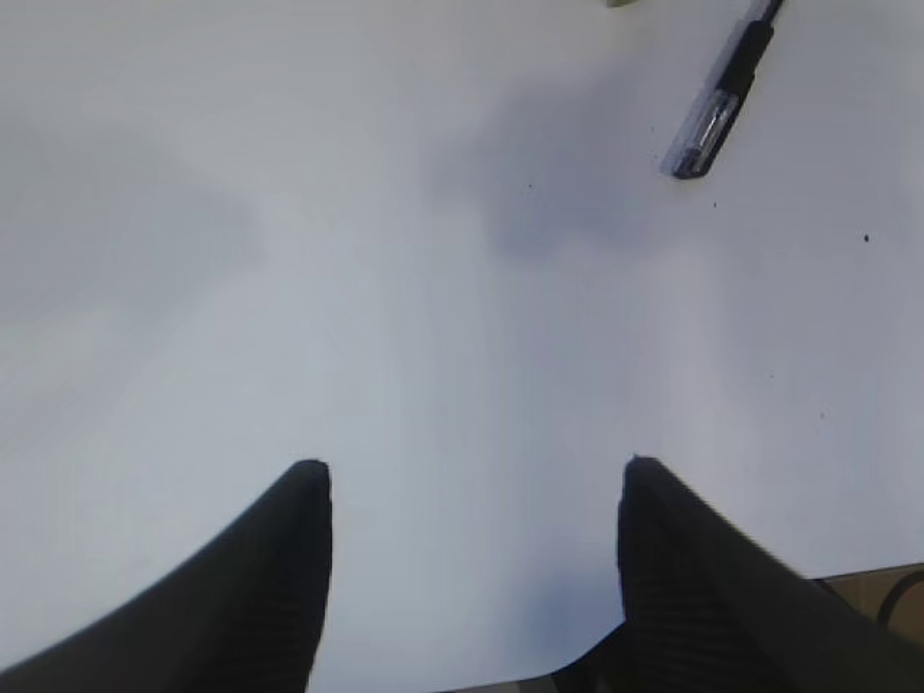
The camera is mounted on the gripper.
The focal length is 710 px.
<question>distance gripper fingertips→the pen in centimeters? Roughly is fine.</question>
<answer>23 centimeters.</answer>
